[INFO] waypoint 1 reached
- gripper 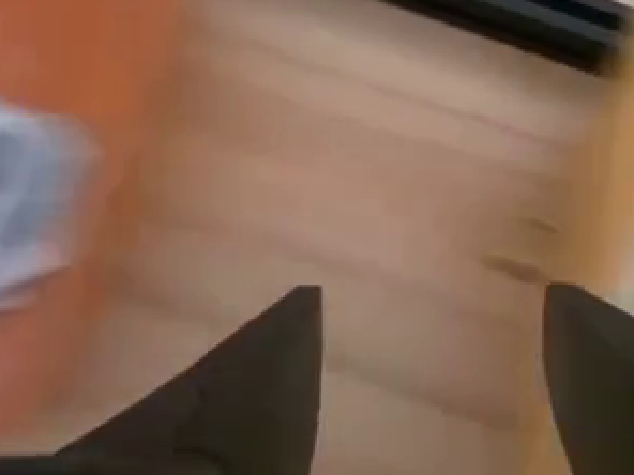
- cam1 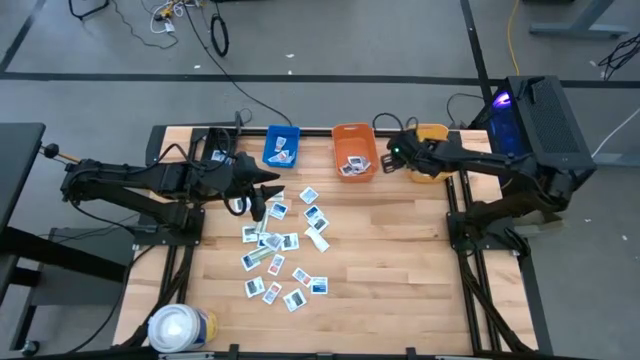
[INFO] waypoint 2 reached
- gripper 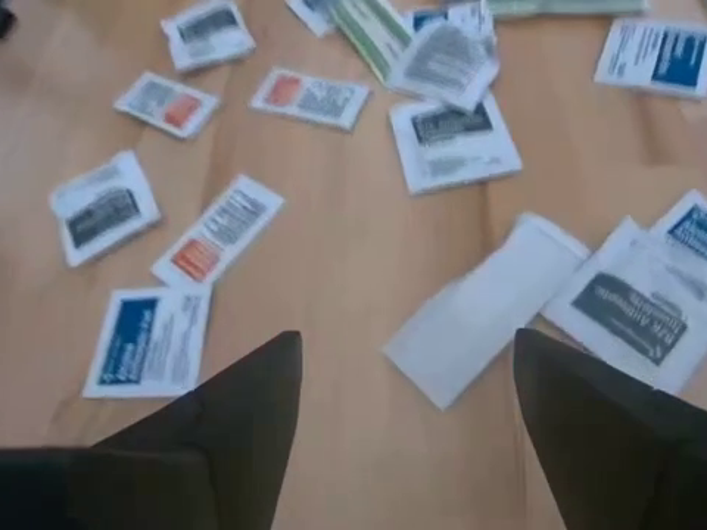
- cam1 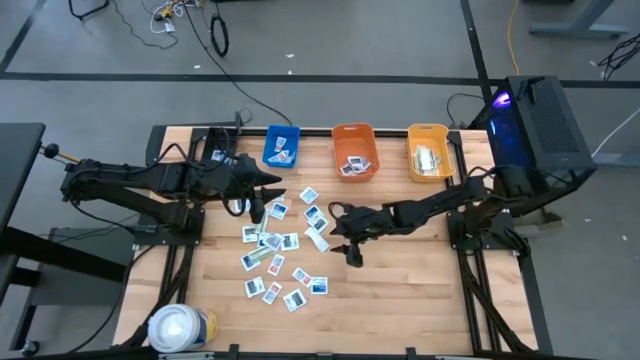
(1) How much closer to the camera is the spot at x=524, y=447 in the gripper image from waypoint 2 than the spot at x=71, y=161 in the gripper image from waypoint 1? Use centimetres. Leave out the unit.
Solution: 5.9
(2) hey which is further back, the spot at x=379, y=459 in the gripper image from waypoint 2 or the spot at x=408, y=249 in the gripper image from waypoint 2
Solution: spot at x=408, y=249 in the gripper image from waypoint 2
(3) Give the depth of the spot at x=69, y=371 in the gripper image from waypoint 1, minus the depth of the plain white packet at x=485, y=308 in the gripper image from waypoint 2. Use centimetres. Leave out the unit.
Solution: 2.9
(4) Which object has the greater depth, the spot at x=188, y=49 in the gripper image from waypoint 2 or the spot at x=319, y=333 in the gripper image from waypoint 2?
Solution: spot at x=188, y=49 in the gripper image from waypoint 2
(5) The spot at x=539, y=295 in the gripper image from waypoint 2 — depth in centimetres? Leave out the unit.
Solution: 18.4
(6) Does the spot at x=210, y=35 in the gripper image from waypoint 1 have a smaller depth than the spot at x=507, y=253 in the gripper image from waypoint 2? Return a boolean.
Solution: False
